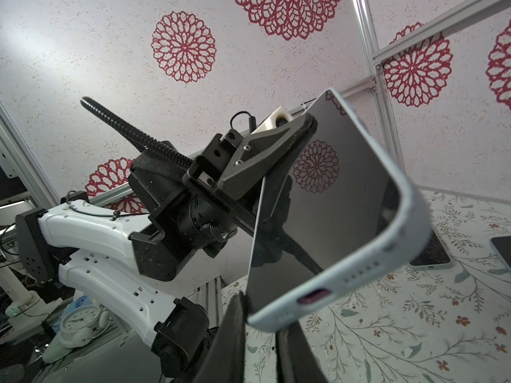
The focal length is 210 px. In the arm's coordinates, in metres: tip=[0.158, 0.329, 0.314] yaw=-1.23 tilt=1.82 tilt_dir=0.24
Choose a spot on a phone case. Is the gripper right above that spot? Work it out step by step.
Phone case: pixel (401, 241)
Where the gripper would land: (259, 308)
Error right in the picture ~ 0.048 m
Error up in the picture ~ -0.036 m, after correcting for the viewing angle (in raw pixels, the point is above the landing spot)
Picture right, in the arm's axes = (cos(yaw), sin(yaw)) = (cos(-1.23), sin(-1.23)) = (0.334, -0.942)
Picture up, in the arm's axes = (-sin(yaw), cos(yaw)) = (0.942, 0.334)
Move = error right * picture right + error up * picture up = 0.048 * (0.334, -0.942) + (-0.036) * (0.942, 0.334) = (-0.018, -0.057) m
New position = tip + move = (0.158, 0.329) + (-0.018, -0.057) = (0.140, 0.272) m
Distance to move = sqrt((-0.018)**2 + (-0.057)**2) = 0.060 m
Lined up (within 0.02 m)? 0.060 >= 0.02, so no
